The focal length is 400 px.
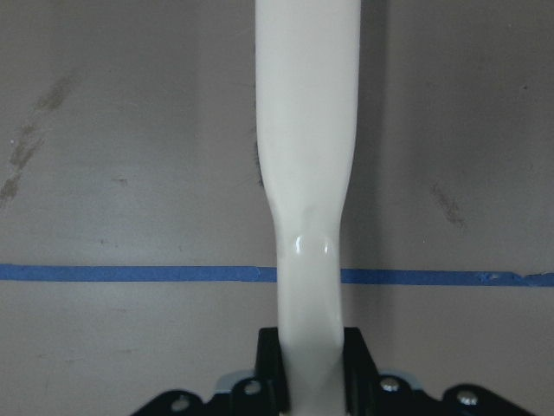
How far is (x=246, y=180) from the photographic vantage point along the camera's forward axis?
0.848ft

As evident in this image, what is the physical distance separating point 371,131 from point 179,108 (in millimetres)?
123

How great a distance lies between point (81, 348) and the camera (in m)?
0.26

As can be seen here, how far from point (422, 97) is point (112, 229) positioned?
0.710ft

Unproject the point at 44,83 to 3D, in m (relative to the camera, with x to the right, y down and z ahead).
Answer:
(-0.143, -0.076, 0.246)

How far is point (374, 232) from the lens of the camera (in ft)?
0.87

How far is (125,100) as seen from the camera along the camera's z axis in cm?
25.0

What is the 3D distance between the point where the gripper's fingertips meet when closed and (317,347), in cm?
1.8

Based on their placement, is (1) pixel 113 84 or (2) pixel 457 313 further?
(2) pixel 457 313

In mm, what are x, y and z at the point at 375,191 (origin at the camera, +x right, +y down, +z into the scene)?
(63, -11, 264)

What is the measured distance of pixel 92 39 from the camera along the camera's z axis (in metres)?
0.24

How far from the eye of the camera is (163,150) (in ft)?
0.83

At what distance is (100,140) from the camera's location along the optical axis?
25.1 centimetres

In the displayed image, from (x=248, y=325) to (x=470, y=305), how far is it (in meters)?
0.15

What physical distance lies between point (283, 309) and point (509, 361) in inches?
8.61

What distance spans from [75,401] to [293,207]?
0.718 feet

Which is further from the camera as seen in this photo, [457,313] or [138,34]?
[457,313]

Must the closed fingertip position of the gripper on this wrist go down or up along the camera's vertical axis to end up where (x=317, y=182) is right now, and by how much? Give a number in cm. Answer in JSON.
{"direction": "up", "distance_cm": 6.7}

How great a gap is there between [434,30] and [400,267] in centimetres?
15.5

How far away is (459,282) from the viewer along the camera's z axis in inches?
10.76

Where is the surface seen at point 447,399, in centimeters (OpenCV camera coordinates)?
(4.5, 5.1, 10.7)

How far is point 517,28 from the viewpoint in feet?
0.86

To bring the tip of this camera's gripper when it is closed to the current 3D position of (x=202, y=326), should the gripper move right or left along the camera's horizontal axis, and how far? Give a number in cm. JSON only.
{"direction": "left", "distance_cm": 6.1}

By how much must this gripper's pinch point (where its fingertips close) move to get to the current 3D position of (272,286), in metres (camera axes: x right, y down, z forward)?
(-0.016, -0.006, 0.105)

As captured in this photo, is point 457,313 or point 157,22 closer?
point 157,22
